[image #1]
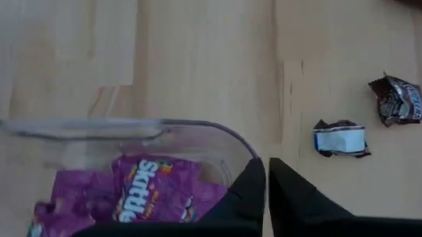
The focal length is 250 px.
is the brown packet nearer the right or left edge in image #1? Right
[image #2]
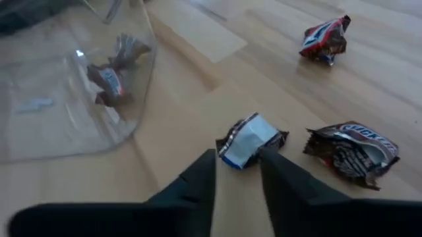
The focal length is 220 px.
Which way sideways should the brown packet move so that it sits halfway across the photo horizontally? Left
